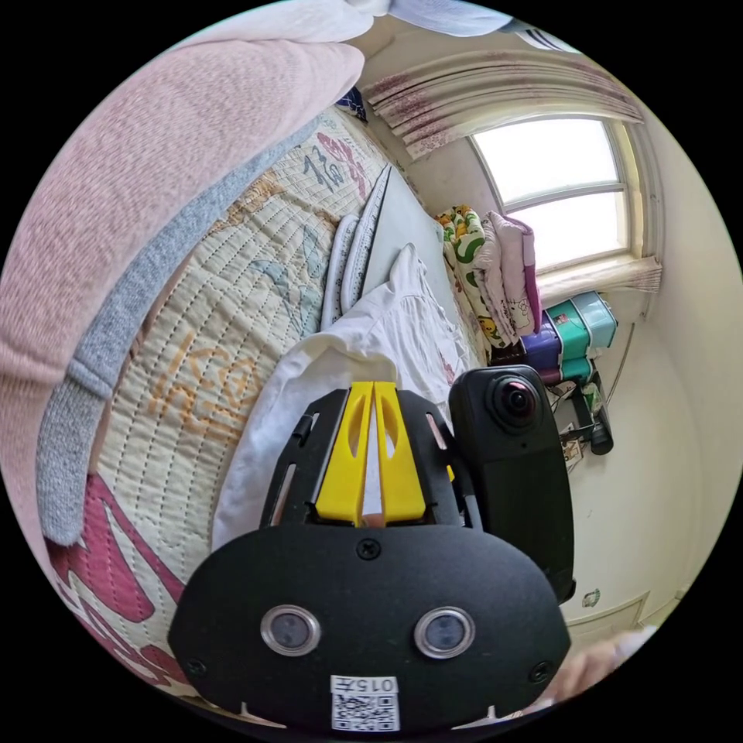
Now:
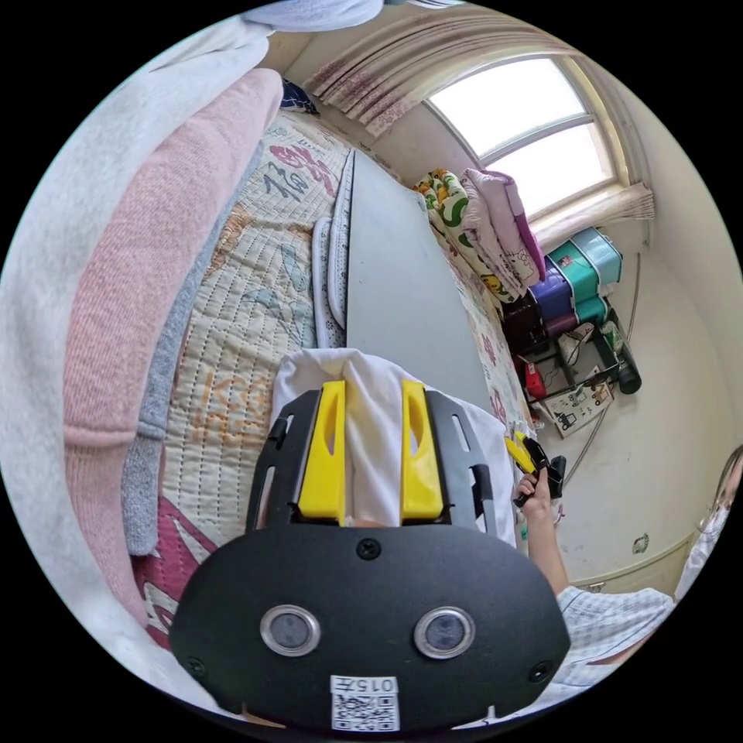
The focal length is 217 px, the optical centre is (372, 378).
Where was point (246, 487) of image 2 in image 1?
[201, 487]
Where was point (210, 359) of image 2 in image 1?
[194, 318]
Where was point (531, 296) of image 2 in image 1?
[521, 345]
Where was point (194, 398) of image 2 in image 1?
[162, 359]
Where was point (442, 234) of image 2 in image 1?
[452, 267]
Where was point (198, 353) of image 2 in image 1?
[182, 307]
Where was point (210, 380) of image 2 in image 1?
[188, 343]
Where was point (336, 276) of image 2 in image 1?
[353, 274]
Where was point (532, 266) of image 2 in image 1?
[529, 317]
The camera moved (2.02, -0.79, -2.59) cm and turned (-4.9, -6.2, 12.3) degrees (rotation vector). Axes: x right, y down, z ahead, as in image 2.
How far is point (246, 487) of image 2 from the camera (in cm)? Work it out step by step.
In image 1: (201, 487)
Lens distortion: too large to triangulate
Depth ≈ 13.0 cm
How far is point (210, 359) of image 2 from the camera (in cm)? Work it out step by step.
In image 1: (194, 318)
Lens distortion: too large to triangulate
Depth ≈ 13.6 cm
